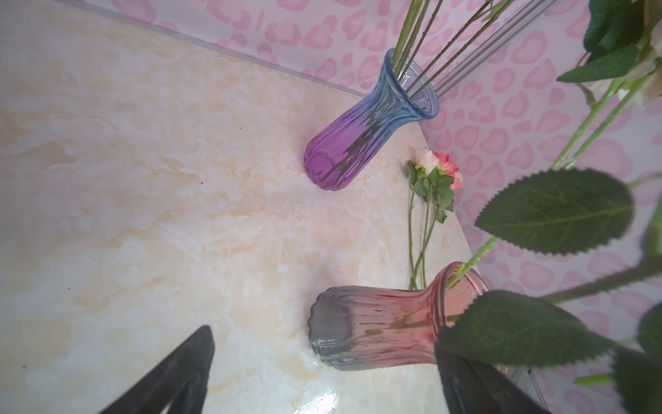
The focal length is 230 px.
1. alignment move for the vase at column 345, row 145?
Right: 0.042 m and up: 0.004 m.
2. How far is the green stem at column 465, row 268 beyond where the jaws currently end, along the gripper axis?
About 0.101 m.
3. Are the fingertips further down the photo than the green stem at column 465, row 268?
Yes.
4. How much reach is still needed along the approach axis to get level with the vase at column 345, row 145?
About 0.309 m.
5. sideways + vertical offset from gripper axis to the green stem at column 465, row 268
Right: 0.131 m and down: 0.052 m.
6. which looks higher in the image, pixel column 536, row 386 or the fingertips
The fingertips.
